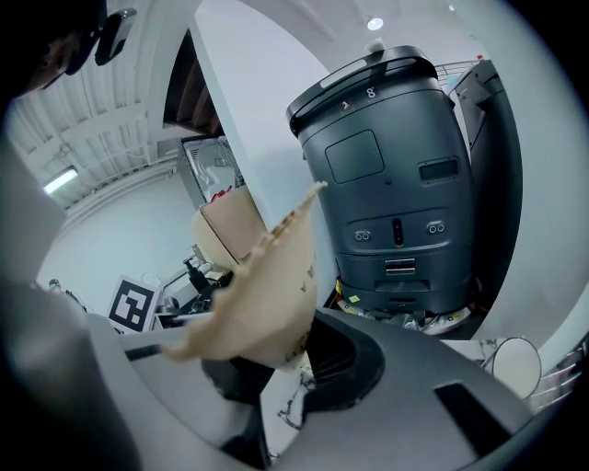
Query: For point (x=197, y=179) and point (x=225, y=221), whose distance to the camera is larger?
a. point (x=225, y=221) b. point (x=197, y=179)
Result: b.
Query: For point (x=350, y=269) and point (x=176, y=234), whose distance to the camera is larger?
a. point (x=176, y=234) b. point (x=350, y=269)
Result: a.
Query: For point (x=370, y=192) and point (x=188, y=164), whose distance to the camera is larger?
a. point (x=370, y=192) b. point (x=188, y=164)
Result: b.
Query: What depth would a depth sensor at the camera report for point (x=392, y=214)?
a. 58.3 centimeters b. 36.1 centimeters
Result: b.
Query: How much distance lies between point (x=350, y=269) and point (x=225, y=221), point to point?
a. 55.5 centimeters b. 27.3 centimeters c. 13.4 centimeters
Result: a.
